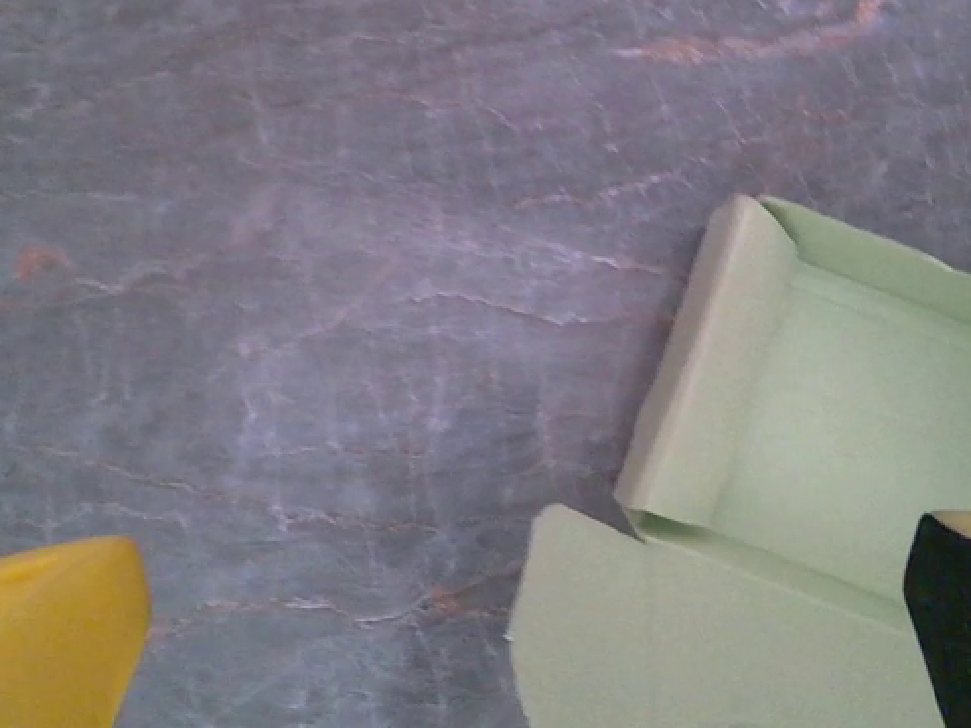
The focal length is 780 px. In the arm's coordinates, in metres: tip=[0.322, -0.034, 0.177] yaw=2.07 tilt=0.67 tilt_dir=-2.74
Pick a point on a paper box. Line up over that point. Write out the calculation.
Paper box: at (853, 385)
Spot straight below the gripper: (491, 479)
Gap right in the image: about 0.125 m
Gap up in the image: about 0.030 m
Image right, in the arm's axes = (cos(yaw), sin(yaw)) = (cos(2.07), sin(2.07)) = (-0.479, 0.878)
Image up, in the arm's axes = (-sin(yaw), cos(yaw)) = (-0.878, -0.479)
Move = gap right * image right + gap up * image up = 0.125 * (-0.479, 0.878) + 0.030 * (-0.878, -0.479) = (-0.086, 0.095) m
Goal = tip + move = (0.322, -0.034) + (-0.086, 0.095) = (0.236, 0.061) m
Distance to move = sqrt((-0.086)^2 + 0.095^2) = 0.128 m
Lined up already (within 0.02 m)? 0.128 >= 0.02, so no
